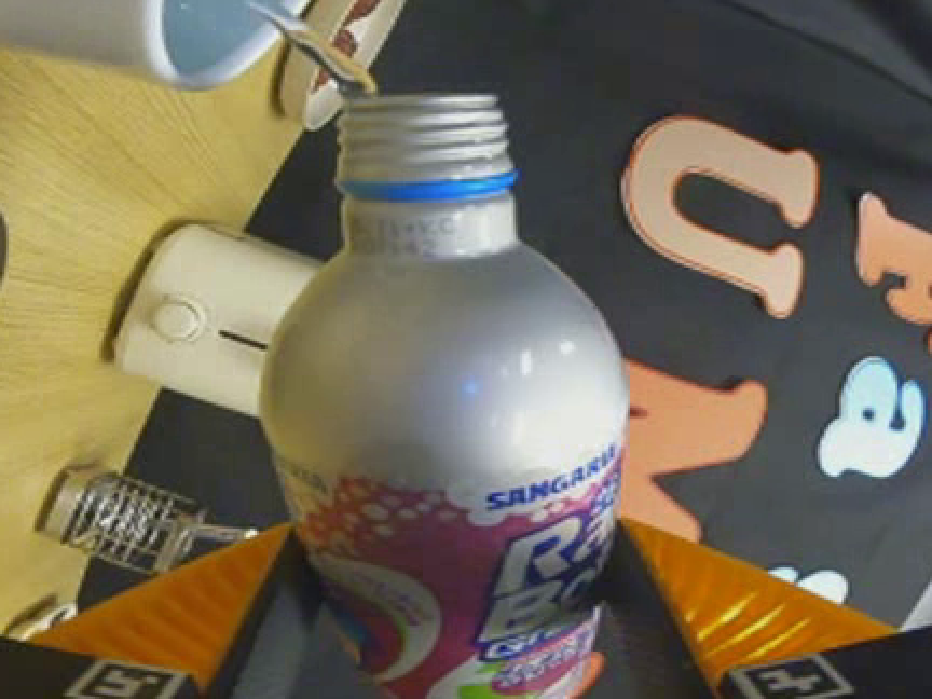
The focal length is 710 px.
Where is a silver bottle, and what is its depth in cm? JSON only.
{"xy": [447, 365], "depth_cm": 9.9}
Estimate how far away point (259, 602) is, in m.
0.11
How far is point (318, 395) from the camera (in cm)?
10.4
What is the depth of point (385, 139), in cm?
10.0
